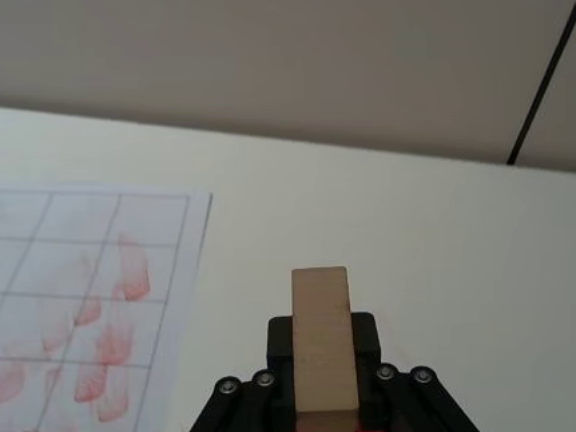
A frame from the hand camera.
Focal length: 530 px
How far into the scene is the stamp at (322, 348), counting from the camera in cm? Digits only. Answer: 15.6
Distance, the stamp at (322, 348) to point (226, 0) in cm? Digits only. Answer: 19.4
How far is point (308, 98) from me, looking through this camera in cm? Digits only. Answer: 31.1
